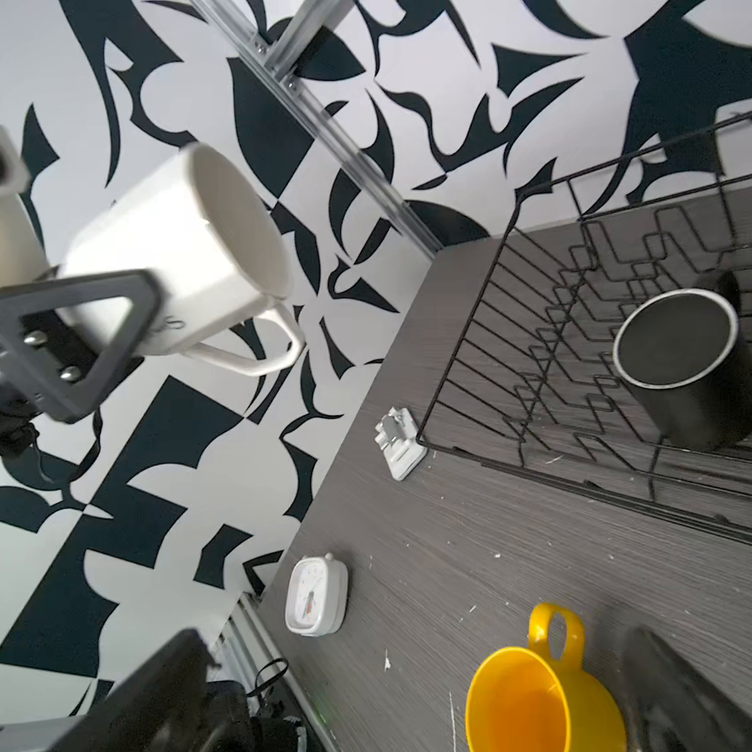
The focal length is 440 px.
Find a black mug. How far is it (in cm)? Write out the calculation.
Location: (678, 351)
Edges: (669, 291), (703, 450)
Size in pixels = sqrt((703 - 669)**2 + (450 - 291)**2) = 163 px
Real size ~ 12.3 cm
Distance from the camera = focal length * real size / size in pixels = 440 * 12.3 / 163 = 33.2 cm
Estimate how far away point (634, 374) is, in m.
0.32
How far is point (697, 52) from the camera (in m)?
0.44
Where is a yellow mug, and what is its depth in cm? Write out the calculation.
Location: (547, 737)
Edges: (468, 695), (610, 695)
Size in pixels = 610 - 468 = 142 px
Real size ~ 10.5 cm
Distance from the camera = focal length * real size / size in pixels = 440 * 10.5 / 142 = 32.5 cm
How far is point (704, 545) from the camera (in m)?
0.35
